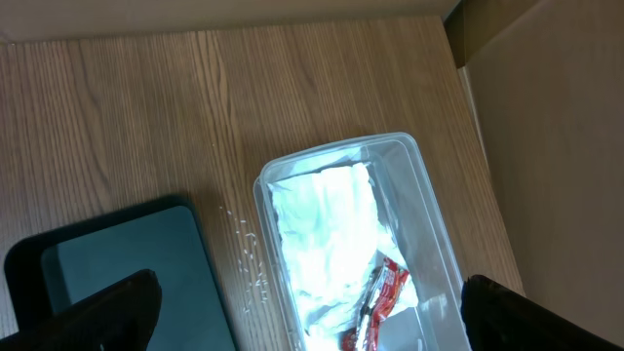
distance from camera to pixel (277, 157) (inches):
17.1
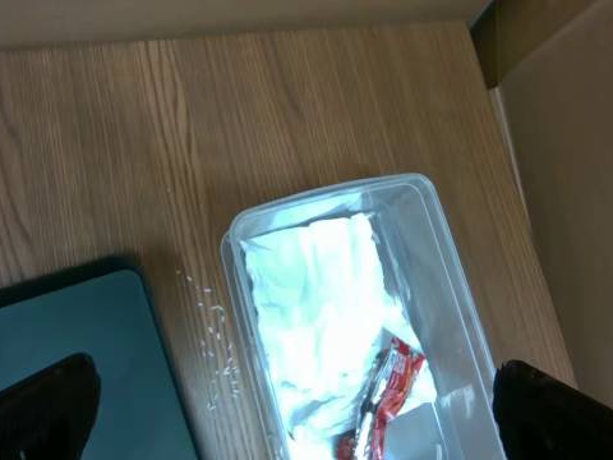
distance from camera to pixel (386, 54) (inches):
20.1
